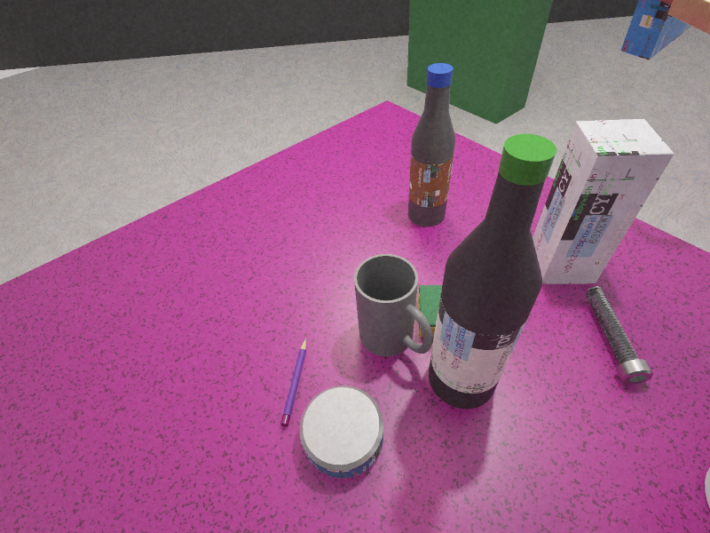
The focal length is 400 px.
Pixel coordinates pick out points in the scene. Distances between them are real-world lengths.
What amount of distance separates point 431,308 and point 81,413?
428 millimetres

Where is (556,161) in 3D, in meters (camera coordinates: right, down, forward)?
(1.111, -0.578, 2.216)

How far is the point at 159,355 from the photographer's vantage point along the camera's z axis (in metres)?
0.510

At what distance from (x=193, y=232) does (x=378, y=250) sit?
306 millimetres

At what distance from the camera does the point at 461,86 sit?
8.405ft

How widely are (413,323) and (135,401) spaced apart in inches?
13.29

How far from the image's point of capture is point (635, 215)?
1.486ft

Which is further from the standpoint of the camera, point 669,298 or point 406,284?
point 669,298

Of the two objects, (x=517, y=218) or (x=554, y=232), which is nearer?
(x=517, y=218)

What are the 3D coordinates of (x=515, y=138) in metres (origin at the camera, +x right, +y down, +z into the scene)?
(0.099, -0.080, 0.250)

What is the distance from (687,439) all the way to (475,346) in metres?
0.263

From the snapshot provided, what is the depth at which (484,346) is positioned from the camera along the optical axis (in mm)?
344

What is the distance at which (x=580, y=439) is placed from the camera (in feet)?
1.359

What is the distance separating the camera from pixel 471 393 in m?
0.411

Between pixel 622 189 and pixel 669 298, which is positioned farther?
pixel 669 298

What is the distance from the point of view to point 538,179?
0.797 feet

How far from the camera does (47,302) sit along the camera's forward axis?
580 mm

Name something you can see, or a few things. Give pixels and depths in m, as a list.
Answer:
- mug (389, 317): 0.428 m
- bottle (491, 281): 0.295 m
- box (596, 196): 0.436 m
- pen (294, 385): 0.463 m
